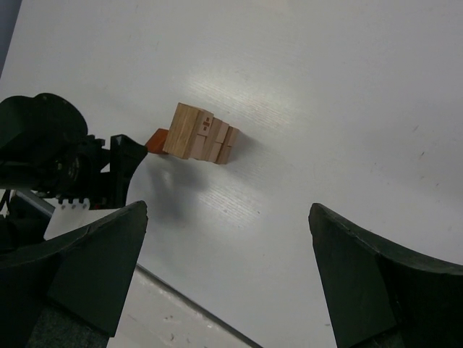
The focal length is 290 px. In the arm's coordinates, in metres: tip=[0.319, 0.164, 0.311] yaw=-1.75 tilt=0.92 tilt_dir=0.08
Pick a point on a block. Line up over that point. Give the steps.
Block: at (155, 145)
Where the gripper would land: (299, 184)
Gap right in the image ≈ -0.233 m
Gap up in the image ≈ 0.063 m
Image right, in the arm's axes = (cos(yaw), sin(yaw)) = (cos(-1.75), sin(-1.75)) = (-0.178, -0.984)
Image up, in the arm's axes = (-sin(yaw), cos(yaw)) = (0.984, -0.178)
Move = gap right * image right + gap up * image up = -0.233 * (-0.178, -0.984) + 0.063 * (0.984, -0.178) = (0.103, 0.218) m
Target = tip + move = (0.319, 0.164) + (0.103, 0.218) = (0.422, 0.382) m
Distance to move = sqrt(0.103^2 + 0.218^2) = 0.241 m
Lined up to begin with (within 0.02 m)? 0.241 >= 0.02, so no
